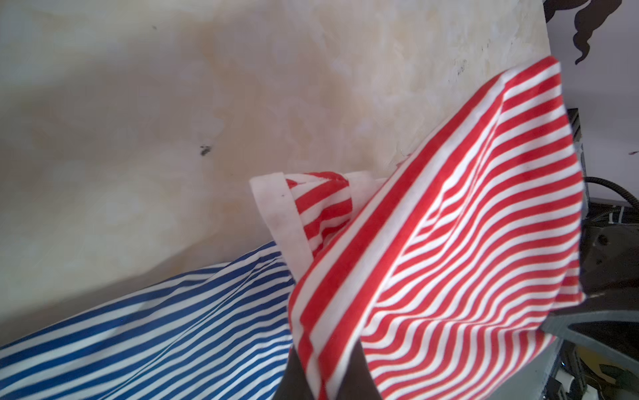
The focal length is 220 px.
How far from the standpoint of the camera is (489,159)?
4.25 inches

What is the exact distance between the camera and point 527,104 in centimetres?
10.3

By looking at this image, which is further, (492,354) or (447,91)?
(447,91)

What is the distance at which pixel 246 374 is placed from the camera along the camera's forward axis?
18.7 cm

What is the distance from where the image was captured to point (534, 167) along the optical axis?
0.114 metres

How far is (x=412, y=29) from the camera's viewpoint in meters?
0.252

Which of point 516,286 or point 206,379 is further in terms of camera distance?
point 206,379

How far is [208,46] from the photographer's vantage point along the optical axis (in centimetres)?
16.1

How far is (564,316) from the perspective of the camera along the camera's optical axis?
0.487 ft

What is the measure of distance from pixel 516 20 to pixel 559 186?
0.394 metres

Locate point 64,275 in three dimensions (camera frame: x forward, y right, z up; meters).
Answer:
(0.136, -0.157, -0.047)

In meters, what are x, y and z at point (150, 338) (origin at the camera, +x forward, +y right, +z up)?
(0.151, -0.116, -0.092)

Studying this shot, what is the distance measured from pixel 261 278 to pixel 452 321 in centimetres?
13.8

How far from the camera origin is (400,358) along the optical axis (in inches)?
4.53

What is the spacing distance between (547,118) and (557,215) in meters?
0.053

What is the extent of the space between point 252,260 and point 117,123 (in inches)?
4.90

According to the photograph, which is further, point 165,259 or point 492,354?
point 165,259

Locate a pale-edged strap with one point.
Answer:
(277, 210)
